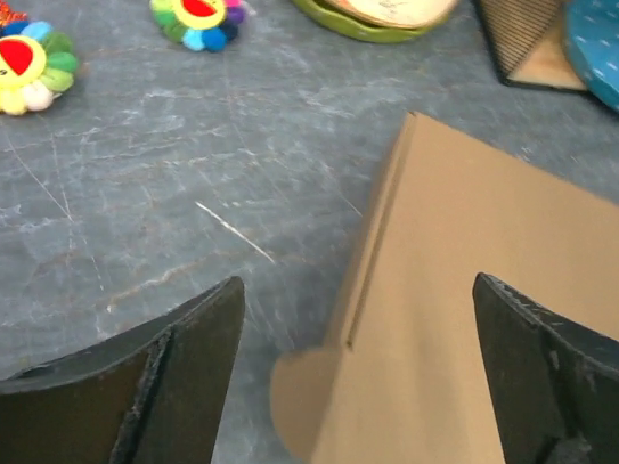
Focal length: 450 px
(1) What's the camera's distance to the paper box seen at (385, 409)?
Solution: 22.5 cm
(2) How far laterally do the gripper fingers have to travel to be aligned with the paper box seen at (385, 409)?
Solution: right 1.3 cm
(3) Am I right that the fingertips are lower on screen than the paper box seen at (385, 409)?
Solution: no
